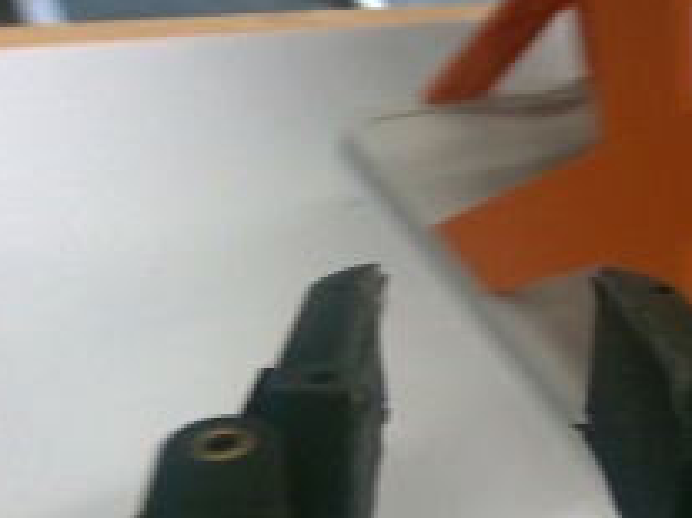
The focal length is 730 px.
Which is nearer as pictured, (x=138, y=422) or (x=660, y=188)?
(x=660, y=188)

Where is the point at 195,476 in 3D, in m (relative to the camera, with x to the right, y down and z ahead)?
(-0.014, 0.020, 0.068)

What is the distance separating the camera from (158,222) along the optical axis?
0.28m

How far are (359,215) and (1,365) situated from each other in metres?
0.14

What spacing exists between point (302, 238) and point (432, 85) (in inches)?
4.63

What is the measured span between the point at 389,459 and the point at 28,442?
0.10 meters

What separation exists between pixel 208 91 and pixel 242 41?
5.2 centimetres

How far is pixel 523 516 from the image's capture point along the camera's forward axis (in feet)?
0.68

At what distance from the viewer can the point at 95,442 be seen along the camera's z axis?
0.21 m

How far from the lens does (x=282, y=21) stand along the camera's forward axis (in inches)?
17.56

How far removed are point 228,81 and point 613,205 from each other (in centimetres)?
21.6

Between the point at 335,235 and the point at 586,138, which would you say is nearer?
the point at 335,235

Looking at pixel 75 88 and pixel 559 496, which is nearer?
pixel 559 496

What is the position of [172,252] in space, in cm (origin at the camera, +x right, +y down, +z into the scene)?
(-6.1, -0.2, 26.9)

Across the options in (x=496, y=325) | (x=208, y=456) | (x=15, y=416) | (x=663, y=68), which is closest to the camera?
(x=208, y=456)

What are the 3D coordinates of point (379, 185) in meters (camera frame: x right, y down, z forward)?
(0.015, -0.030, 0.307)

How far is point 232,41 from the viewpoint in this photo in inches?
15.10

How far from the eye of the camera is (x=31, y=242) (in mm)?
263

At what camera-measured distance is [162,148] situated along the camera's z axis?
0.31 metres

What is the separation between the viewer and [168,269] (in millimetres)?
263

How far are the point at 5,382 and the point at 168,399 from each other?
0.05 metres

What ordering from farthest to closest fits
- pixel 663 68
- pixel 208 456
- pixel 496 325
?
1. pixel 496 325
2. pixel 663 68
3. pixel 208 456

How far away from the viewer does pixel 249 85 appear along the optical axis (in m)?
0.36
